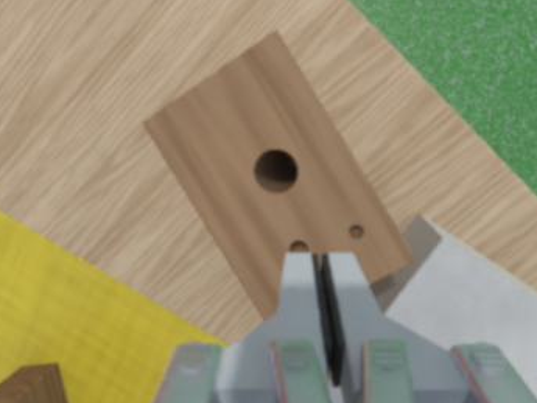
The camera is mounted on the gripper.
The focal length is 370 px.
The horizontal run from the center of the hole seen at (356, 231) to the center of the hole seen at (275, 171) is 3.1cm.
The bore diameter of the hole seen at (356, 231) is 0.5cm.
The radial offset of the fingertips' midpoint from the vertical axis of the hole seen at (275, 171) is 2.4cm.
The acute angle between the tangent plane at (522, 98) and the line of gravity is 90 degrees.
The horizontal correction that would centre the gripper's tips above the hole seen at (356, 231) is 1.0cm.
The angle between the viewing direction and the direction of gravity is 15 degrees.
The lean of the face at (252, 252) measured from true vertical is 90 degrees.
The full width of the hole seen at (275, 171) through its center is 1.4cm.
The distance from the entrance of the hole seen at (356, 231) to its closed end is 0.4cm.
